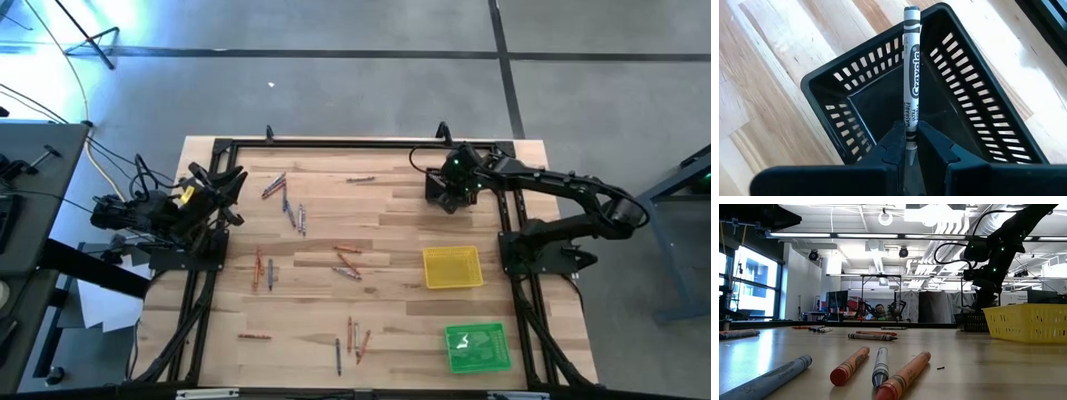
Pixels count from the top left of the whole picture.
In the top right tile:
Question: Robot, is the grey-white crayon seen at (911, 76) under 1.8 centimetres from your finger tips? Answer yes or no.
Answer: No.

